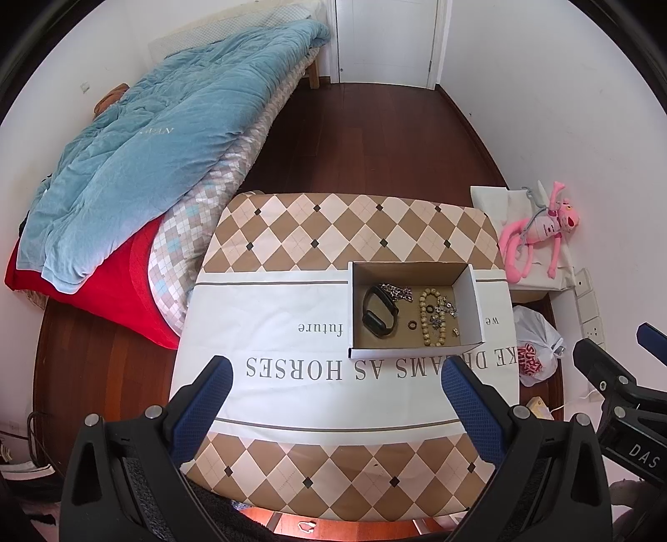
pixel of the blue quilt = (146,138)
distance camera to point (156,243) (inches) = 16.4
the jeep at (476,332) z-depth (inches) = not in the image
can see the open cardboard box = yes
